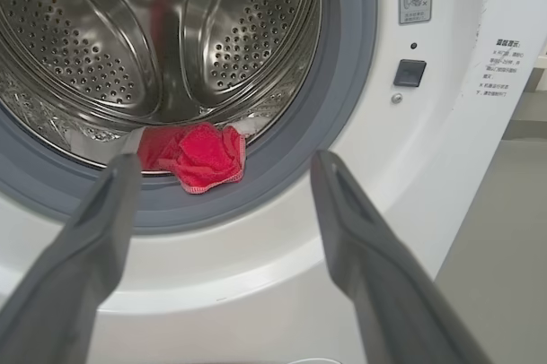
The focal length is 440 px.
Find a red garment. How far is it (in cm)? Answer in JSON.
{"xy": [198, 151], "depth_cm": 42.9}
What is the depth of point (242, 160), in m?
0.416
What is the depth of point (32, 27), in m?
0.647
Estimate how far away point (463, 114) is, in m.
0.356
